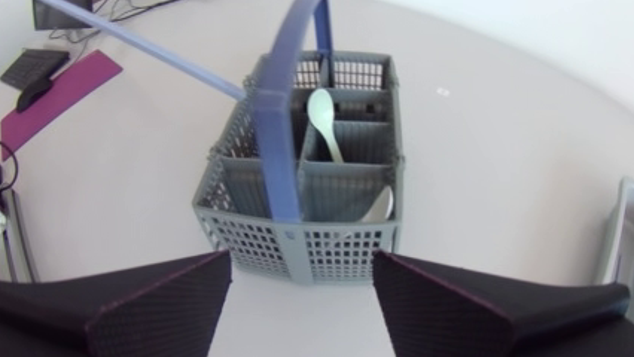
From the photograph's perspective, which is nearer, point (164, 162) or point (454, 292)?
point (454, 292)

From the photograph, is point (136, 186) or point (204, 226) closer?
point (204, 226)

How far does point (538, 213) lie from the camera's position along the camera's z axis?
0.339m

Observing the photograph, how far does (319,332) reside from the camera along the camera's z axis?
28.3 centimetres

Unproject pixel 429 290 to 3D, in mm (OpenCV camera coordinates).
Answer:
(28, 28, 77)

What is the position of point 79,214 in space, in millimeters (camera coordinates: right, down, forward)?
(-329, 53, 385)

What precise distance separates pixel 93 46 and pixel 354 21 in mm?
748

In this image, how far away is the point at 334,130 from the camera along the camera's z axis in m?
0.297

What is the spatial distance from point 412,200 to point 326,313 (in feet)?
0.519

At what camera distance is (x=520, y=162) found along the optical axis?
39.2cm

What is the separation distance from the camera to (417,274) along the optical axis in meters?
0.083

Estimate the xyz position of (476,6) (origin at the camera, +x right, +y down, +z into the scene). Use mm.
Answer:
(346, -365, 600)

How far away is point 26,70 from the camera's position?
2.426ft

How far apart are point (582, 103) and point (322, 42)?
0.496 meters

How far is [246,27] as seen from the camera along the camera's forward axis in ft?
2.279

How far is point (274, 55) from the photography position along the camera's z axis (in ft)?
0.593

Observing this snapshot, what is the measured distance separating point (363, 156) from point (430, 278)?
234 mm

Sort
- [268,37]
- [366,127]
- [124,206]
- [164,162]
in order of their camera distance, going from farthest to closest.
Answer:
[268,37] → [164,162] → [124,206] → [366,127]

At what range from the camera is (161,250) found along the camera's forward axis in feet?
1.138

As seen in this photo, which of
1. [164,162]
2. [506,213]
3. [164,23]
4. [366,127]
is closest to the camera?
[366,127]

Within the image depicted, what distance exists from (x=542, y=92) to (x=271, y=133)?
0.541 metres

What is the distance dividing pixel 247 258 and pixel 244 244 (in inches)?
0.96

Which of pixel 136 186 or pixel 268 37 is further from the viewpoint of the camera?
pixel 268 37
